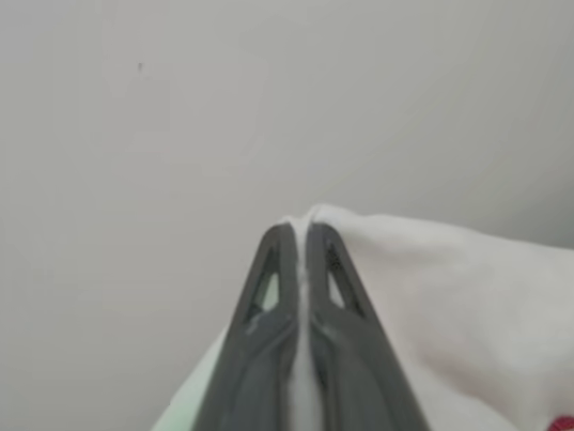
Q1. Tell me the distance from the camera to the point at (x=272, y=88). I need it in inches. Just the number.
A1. 18.6

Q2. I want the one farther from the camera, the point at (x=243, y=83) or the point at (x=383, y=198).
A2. point at (x=383, y=198)

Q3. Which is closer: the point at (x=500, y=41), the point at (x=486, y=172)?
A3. point at (x=500, y=41)

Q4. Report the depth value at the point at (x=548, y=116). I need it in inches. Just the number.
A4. 20.8

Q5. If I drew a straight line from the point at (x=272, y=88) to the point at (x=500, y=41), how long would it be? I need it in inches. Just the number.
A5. 8.5

